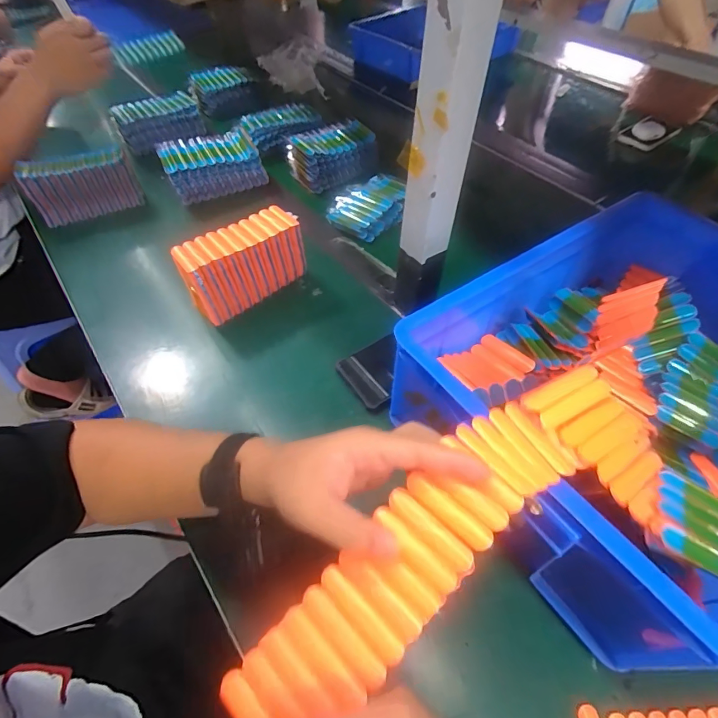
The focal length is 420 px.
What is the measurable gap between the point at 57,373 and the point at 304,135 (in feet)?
2.631

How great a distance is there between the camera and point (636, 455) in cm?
30.1

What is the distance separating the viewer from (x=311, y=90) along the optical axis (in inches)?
42.27

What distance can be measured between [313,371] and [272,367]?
0.055 meters

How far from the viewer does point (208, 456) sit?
1.110 feet

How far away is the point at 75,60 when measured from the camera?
2.530 feet

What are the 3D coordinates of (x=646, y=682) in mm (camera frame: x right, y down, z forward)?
(223, 252, 327)

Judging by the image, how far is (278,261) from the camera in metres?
0.574

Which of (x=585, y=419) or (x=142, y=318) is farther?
(x=142, y=318)

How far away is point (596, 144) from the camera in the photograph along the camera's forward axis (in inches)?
43.76

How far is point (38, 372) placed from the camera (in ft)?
3.257

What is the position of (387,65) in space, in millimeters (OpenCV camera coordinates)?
(80, -811, 1161)

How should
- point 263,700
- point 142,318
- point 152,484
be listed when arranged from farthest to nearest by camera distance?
1. point 142,318
2. point 152,484
3. point 263,700

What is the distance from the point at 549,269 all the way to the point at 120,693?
0.608 meters

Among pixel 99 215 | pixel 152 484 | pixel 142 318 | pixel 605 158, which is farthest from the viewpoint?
pixel 605 158

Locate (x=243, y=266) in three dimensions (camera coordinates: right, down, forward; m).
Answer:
(-0.148, -0.119, 0.536)

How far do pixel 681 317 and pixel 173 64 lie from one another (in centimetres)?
105.6

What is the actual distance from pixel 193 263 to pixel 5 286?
594 mm

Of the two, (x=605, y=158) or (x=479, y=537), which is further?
(x=605, y=158)

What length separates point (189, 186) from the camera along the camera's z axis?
0.705m

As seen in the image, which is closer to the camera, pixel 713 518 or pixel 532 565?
pixel 713 518

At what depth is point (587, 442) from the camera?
296 mm

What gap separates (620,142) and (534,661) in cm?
102.8
